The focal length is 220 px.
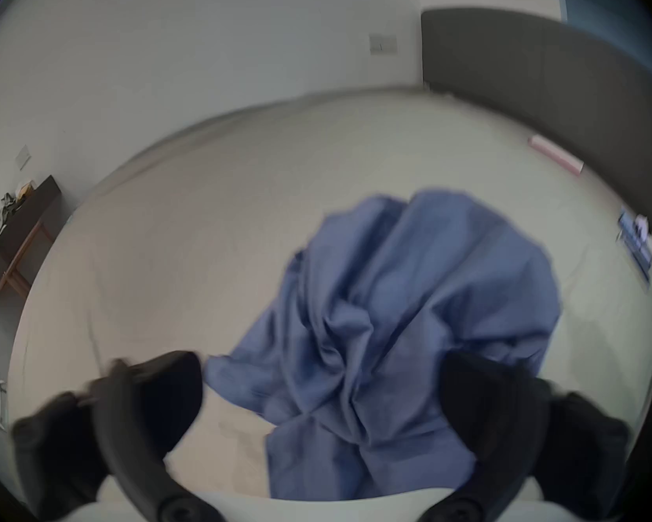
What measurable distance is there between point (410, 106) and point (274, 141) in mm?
533

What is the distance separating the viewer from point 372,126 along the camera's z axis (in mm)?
514

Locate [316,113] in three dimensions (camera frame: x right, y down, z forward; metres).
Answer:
(-0.029, -0.499, 0.646)

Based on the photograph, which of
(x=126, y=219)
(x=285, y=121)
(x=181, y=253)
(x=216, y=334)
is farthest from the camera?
(x=285, y=121)

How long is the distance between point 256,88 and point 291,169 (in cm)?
78.7

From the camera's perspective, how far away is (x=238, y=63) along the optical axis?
67.6 centimetres

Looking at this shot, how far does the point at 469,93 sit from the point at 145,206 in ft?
4.44

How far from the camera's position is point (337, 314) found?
13.6cm

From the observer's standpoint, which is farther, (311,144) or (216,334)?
(311,144)

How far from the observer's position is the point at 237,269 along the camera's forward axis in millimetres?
256

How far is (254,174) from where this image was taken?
1.326 feet

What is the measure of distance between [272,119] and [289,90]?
0.38 m

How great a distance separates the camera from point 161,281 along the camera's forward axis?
0.837 feet

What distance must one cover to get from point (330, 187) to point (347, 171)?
0.187 feet

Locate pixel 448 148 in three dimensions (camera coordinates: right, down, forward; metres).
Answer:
(0.276, -0.246, 0.406)

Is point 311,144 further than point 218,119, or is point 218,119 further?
point 218,119

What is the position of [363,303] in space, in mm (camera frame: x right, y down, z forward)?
(24, 28, 144)

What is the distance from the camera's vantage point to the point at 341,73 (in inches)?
33.77

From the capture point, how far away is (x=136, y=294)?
0.24 m

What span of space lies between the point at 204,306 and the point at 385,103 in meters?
0.88

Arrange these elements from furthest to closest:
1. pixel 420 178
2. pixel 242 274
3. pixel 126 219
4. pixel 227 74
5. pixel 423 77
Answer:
pixel 423 77 > pixel 227 74 > pixel 126 219 > pixel 420 178 > pixel 242 274

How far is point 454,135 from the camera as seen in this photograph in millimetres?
457

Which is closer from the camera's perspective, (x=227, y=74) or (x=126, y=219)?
(x=126, y=219)
